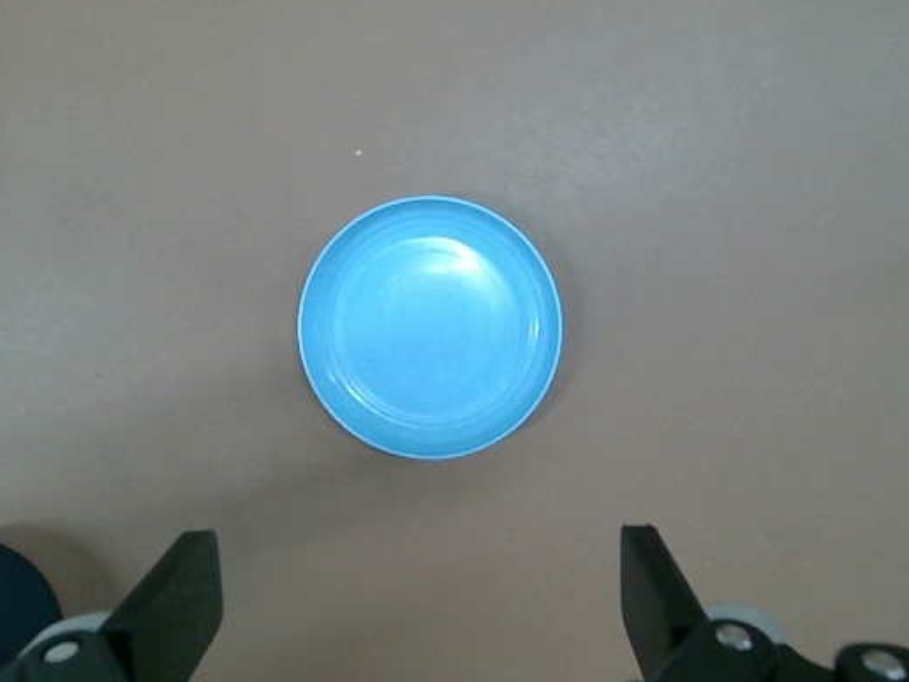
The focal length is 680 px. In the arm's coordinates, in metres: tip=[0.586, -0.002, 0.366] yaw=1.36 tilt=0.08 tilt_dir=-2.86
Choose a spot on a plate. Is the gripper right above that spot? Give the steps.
Plate: pixel (428, 319)
Where the gripper would land: (464, 346)
Offset right in the image: about -0.027 m
Offset up in the image: about 0.021 m
Image right, in the arm's axes = (cos(yaw), sin(yaw)) = (cos(1.36), sin(1.36)) = (0.209, 0.978)
Image up, in the arm's axes = (-sin(yaw), cos(yaw)) = (-0.978, 0.209)
Move = offset right * image right + offset up * image up = -0.027 * (0.209, 0.978) + 0.021 * (-0.978, 0.209) = (-0.026, -0.022) m
Goal = tip + move = (0.586, -0.002) + (-0.026, -0.022) = (0.560, -0.024) m
Distance to move = sqrt((-0.026)^2 + (-0.022)^2) = 0.034 m
Lined up (within 0.02 m)? 0.034 >= 0.02, so no
